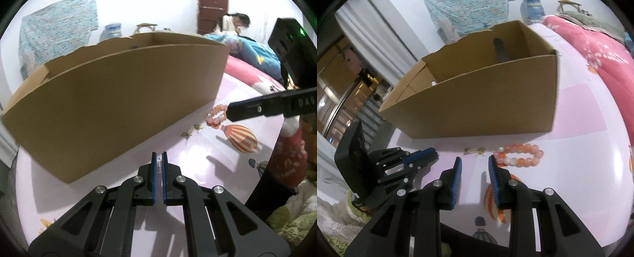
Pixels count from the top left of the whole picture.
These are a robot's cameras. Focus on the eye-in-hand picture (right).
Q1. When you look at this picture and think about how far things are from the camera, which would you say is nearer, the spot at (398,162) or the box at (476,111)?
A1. The box at (476,111).

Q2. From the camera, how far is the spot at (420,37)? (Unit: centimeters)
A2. 118.5 cm.

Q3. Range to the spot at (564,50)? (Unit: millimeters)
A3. 198 mm.

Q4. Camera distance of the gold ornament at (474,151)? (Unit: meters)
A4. 0.182 m.

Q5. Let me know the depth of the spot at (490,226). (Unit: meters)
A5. 0.112 m.

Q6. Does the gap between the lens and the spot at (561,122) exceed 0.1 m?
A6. Yes.

